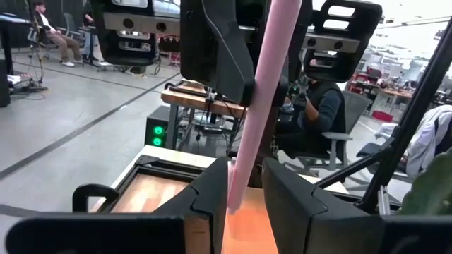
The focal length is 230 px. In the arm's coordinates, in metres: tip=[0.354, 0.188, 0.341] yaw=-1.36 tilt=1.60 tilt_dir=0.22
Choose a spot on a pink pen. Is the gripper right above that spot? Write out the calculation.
Pink pen: at (265, 99)
Going straight down, the gripper lands at: (248, 168)
Offset right in the image ≈ 0.000 m
Offset up in the image ≈ 0.002 m
Image right, in the arm's axes = (cos(yaw), sin(yaw)) = (cos(-1.36), sin(-1.36)) = (0.209, -0.978)
Image up, in the arm's axes = (-sin(yaw), cos(yaw)) = (0.978, 0.209)
Move = offset right · image right + offset up · image up = 0.000 · (0.209, -0.978) + 0.002 · (0.978, 0.209) = (0.002, 0.000) m
Goal = tip + move = (0.354, 0.188) + (0.002, 0.000) = (0.356, 0.188) m
Distance to move = √(0.002² + 0.000²) = 0.002 m
Lined up (within 0.02 m)? 0.002 < 0.02, so yes
